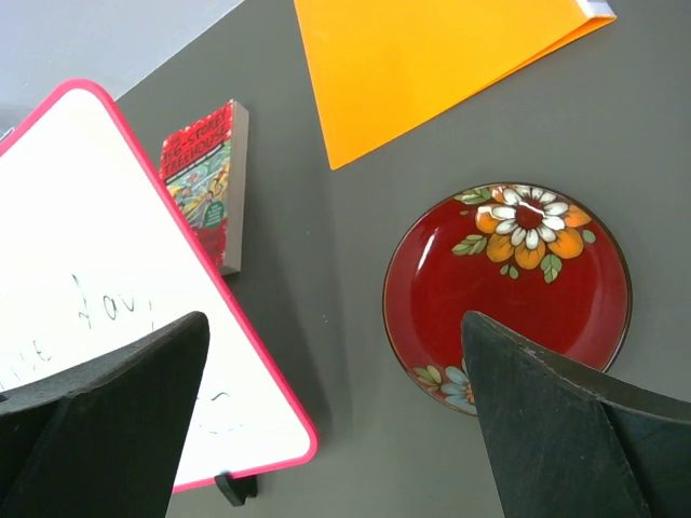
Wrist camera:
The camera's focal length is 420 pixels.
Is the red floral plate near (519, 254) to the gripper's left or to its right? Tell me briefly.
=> I'm going with right.
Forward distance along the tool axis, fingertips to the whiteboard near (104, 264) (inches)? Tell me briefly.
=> 4.3 inches or so.
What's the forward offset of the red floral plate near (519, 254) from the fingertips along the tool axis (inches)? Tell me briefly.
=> Looks like 4.2 inches.
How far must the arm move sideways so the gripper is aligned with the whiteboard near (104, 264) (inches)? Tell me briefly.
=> That's 6.6 inches left.
